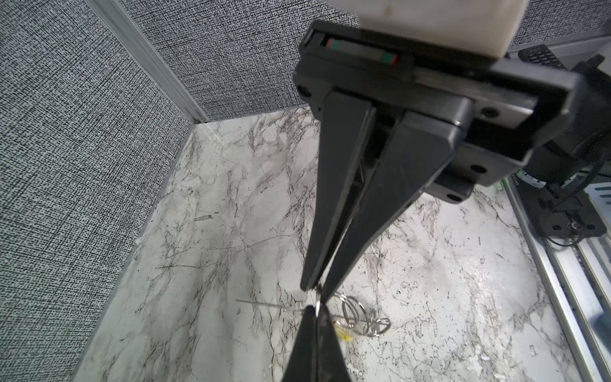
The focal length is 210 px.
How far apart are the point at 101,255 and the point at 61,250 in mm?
57

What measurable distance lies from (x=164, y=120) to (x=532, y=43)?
90.6cm

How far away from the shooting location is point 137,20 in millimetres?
482

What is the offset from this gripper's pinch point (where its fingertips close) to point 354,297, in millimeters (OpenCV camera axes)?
(59, 88, 219)

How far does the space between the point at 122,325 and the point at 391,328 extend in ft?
1.508

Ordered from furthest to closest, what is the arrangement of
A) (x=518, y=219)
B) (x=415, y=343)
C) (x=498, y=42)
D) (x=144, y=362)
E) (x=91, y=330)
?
(x=91, y=330) → (x=144, y=362) → (x=518, y=219) → (x=415, y=343) → (x=498, y=42)

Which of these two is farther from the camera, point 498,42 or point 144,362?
point 144,362

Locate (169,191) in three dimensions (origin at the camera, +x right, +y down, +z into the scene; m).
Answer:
(-0.357, -0.012, 0.522)

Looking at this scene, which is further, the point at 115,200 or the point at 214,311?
the point at 115,200

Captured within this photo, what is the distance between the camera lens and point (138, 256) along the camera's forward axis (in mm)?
448

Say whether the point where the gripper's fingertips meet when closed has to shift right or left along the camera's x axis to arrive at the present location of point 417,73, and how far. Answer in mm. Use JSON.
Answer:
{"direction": "right", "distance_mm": 39}

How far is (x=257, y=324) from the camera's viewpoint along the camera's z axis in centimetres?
32.7

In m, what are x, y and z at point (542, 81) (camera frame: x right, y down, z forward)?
(0.071, -0.034, 0.066)

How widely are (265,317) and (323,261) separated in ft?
0.944

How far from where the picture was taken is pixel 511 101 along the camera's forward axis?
0.071 m

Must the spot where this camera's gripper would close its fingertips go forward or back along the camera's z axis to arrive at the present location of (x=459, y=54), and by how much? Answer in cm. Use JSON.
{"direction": "back", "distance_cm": 1.8}

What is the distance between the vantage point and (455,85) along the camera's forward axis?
0.076 meters

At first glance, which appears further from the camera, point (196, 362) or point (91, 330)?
point (91, 330)

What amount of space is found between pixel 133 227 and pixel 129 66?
36.0 cm

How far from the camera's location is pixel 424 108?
74mm

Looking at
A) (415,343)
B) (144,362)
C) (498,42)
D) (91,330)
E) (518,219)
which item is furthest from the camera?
(91,330)

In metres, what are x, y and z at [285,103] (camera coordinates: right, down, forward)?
(-0.086, -0.258, 0.634)

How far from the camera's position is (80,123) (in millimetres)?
421

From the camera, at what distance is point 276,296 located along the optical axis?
0.341 m

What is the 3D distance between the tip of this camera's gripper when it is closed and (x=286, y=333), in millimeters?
261

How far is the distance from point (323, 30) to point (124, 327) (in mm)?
530

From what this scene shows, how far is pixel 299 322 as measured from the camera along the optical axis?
1.034ft
